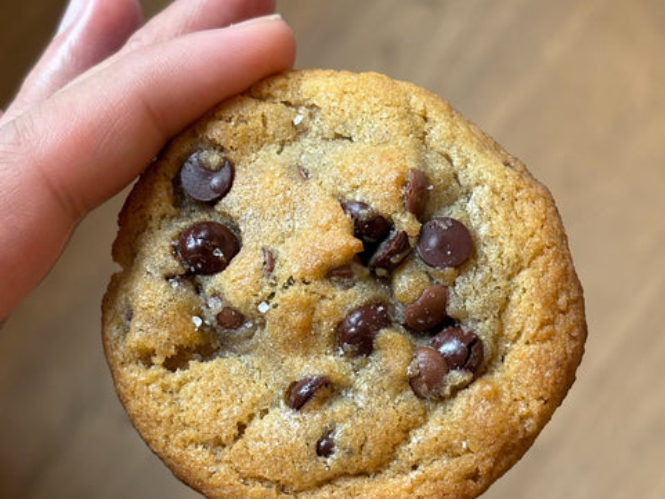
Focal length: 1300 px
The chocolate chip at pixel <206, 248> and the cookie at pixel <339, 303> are 2 centimeters apart.
